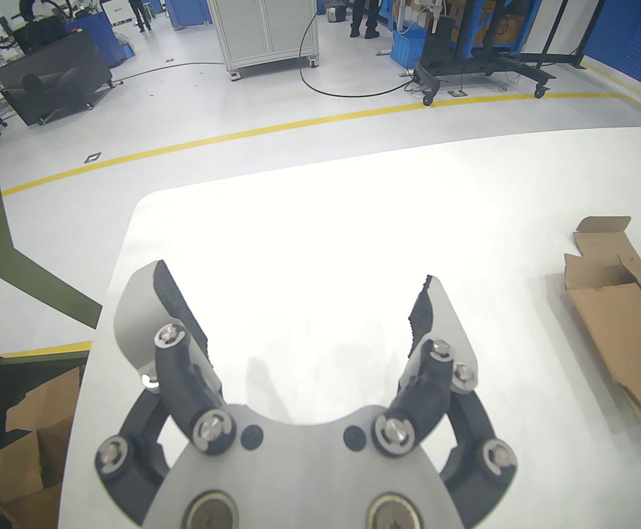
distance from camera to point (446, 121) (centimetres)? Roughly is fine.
About 161 centimetres.
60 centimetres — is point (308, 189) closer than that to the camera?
Yes
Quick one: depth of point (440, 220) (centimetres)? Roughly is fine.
It's about 28 centimetres away.
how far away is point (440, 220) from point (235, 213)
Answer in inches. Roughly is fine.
Roughly 10 inches in a straight line.
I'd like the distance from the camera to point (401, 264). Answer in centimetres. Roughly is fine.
About 25 centimetres.
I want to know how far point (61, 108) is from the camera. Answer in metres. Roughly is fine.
It's 2.50 metres away.
